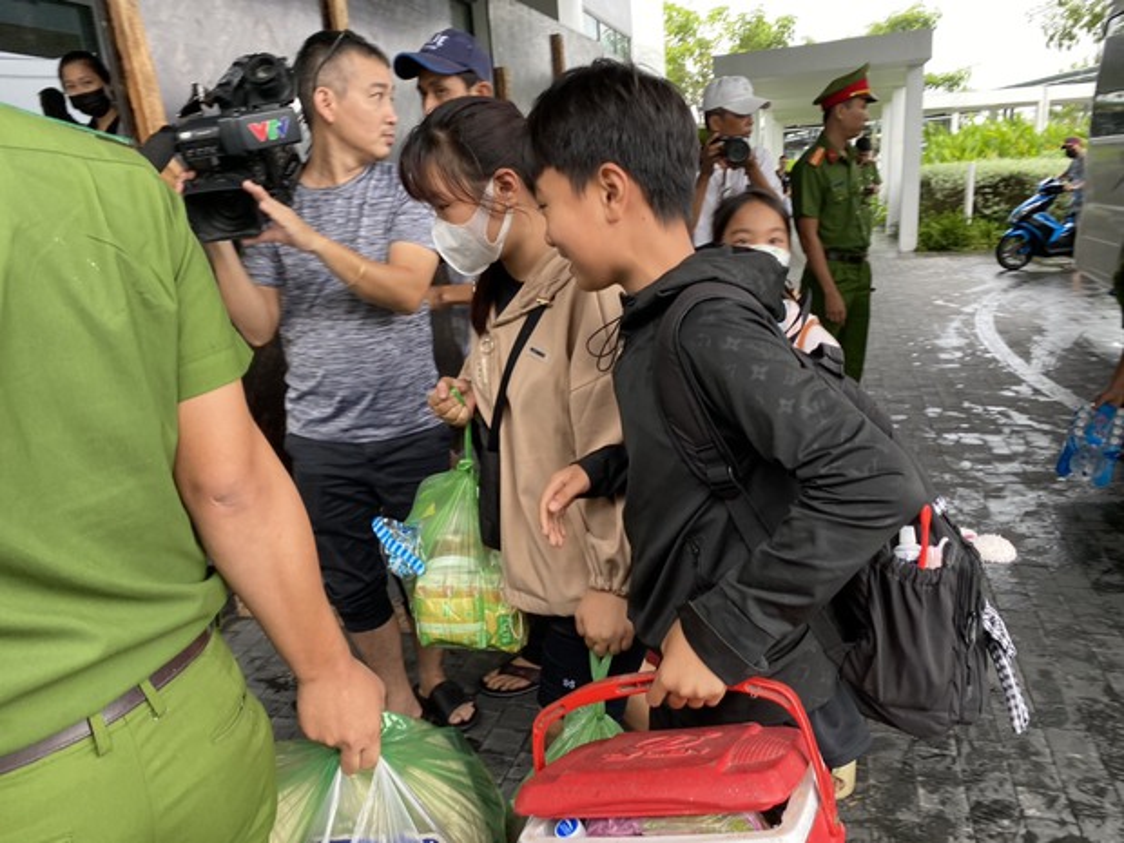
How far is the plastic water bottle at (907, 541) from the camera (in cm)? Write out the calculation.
Endpoints: (907, 525), (907, 562)
Physical span: about 6.6 cm
Apparent span = 562 - 525 = 37 px
Focal length: about 880 px
Depth = focal length * physical span / apparent span = 880 * 6.6 / 37 = 157.0 cm
